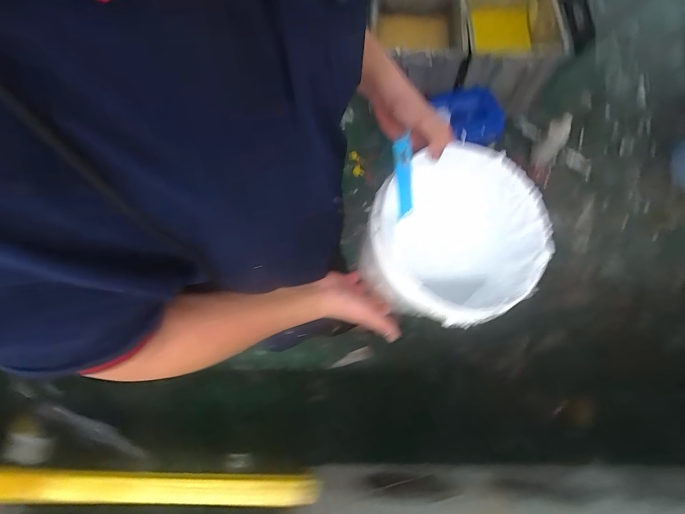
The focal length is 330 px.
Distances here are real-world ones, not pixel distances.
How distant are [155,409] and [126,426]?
0.339ft

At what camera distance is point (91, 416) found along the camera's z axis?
118.0 centimetres

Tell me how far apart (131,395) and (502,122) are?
1711mm

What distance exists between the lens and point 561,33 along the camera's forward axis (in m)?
1.301

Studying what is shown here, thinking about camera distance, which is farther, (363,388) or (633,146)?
(633,146)

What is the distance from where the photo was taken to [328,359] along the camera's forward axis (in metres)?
1.317

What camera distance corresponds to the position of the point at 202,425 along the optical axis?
1213 mm

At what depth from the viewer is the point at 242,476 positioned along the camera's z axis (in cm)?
64.8

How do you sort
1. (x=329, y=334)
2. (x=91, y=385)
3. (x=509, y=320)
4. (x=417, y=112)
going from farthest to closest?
1. (x=91, y=385)
2. (x=509, y=320)
3. (x=329, y=334)
4. (x=417, y=112)

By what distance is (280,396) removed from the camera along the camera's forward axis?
1300 mm

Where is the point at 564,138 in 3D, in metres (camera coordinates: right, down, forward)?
(0.955, -0.509, 1.426)

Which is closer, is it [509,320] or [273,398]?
[509,320]

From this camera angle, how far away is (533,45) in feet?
4.539

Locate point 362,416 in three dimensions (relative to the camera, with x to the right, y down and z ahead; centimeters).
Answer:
(7.6, 60.9, 126.9)

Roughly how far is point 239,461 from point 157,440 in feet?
0.989

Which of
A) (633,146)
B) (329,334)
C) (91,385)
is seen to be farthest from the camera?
(633,146)

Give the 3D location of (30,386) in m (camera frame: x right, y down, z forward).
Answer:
(-1.115, 0.462, 1.186)

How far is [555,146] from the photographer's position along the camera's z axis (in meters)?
1.468

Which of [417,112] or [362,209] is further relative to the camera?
[362,209]

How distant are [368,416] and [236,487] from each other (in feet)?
2.353

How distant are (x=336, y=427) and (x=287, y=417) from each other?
7.58 inches

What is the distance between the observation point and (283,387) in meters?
1.316

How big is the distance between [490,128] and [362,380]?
1.088 metres
